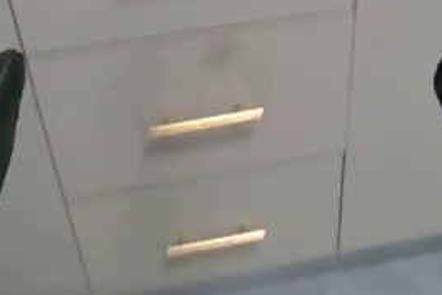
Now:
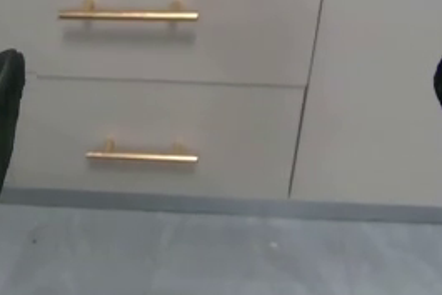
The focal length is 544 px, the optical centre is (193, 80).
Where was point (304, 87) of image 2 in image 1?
[343, 152]
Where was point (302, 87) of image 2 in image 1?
[341, 152]
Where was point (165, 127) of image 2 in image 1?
[230, 212]
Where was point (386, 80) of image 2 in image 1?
[403, 131]
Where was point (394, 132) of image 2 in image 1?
[414, 172]
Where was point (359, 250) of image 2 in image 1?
[412, 280]
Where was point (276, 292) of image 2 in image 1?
out of view
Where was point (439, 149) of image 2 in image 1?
out of view
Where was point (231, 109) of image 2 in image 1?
[284, 183]
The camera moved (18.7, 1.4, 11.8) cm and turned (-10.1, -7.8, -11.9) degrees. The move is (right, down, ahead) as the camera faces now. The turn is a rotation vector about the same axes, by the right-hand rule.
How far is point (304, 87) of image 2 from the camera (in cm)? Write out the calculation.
Match in image 1: (343, 152)
Lens distortion: small
With the camera's turn undone = (343, 152) rotated by (10.1, 7.8, 11.9) degrees = (414, 96)
Parallax in x = 414 - 304 = 110 px
Pixels from centre = 414 - 193 = 221 px
Depth = (focal length × move right - pixels from centre × move ahead) / parallax = (544 × 18.7 - 221 × 11.8) / 110 = (10172.8 - 2607.8) / 110 = 7565 / 110 = 68.8 cm
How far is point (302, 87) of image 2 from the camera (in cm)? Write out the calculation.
Match in image 1: (341, 152)
Lens distortion: small
With the camera's turn undone = (341, 152) rotated by (10.1, 7.8, 11.9) degrees = (412, 95)
Parallax in x = 412 - 302 = 110 px
Pixels from centre = 412 - 193 = 219 px
Depth = (focal length × move right - pixels from centre × move ahead) / parallax = (544 × 18.7 - 219 × 11.8) / 110 = (10172.8 - 2584.2) / 110 = 7588.6 / 110 = 69.0 cm
